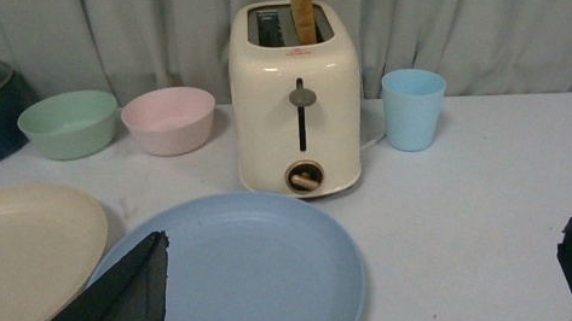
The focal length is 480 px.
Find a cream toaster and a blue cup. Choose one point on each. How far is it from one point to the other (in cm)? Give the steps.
Cream toaster: at (295, 91), depth ≈ 43.1 cm
Blue cup: at (403, 85), depth ≈ 61.5 cm
Offset in the image plane ≈ 13.5 cm
Depth offset = 61.5 − 43.1 = 18.4 cm
Distance = √(offset in the image plane² + depth offset²) = √(13.5² + 18.4²) = 22.8 cm
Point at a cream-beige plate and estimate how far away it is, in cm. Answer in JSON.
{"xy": [7, 254], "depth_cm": 45.6}
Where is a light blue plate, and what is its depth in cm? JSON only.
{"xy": [269, 284], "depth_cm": 41.8}
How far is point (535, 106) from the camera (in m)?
0.694
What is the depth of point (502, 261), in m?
0.439
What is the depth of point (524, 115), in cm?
67.4
